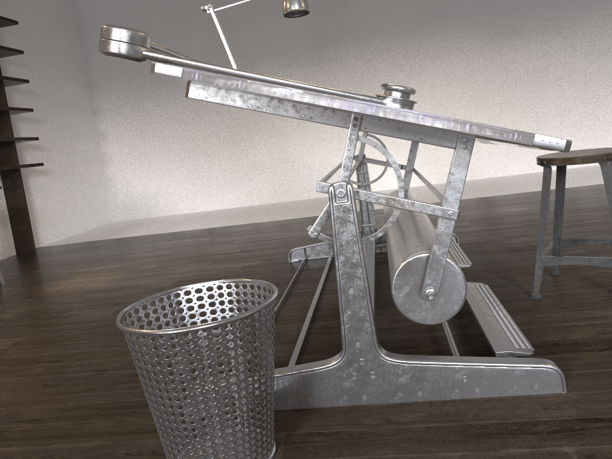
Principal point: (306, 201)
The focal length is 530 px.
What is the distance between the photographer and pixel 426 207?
132cm

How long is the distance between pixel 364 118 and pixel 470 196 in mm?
3783

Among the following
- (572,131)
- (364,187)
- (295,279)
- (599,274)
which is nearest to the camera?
(599,274)

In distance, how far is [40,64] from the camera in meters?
5.69

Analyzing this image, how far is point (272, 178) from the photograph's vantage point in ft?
21.2

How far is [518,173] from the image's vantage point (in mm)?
6089

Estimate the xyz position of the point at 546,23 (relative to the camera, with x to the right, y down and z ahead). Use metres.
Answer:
(2.66, -1.98, 5.85)

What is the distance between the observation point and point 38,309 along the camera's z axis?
2792 millimetres

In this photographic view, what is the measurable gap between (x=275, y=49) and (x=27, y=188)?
122 inches

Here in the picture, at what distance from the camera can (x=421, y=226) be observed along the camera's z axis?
1.77 meters

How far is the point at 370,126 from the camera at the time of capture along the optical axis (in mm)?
1344

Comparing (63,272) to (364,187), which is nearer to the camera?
(364,187)

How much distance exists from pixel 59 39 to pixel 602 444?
6.53m

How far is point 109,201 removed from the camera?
6.78m

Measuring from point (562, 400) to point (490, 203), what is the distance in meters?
3.18

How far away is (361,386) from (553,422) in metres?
0.45

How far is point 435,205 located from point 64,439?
1.15 m

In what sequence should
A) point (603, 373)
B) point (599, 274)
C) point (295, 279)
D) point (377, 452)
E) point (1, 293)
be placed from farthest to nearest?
point (1, 293) > point (295, 279) > point (599, 274) > point (603, 373) > point (377, 452)

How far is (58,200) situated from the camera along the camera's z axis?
5.74 m

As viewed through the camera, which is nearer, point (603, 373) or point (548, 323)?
point (603, 373)

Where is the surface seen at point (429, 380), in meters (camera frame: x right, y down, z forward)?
(0.31, 0.45, 1.34)

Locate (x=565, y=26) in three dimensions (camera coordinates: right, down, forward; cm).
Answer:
(286, -193, 583)
